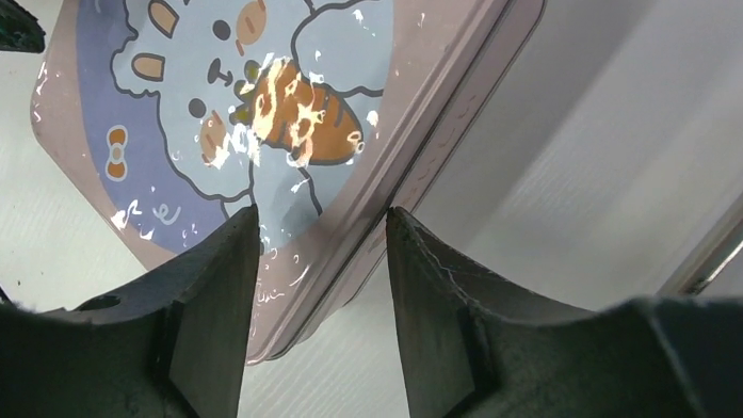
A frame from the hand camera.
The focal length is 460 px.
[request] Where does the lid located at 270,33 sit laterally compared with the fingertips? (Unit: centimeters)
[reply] 1.8 centimeters left
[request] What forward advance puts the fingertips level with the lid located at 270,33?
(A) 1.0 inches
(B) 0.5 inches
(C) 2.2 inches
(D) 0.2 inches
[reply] (C) 2.2 inches
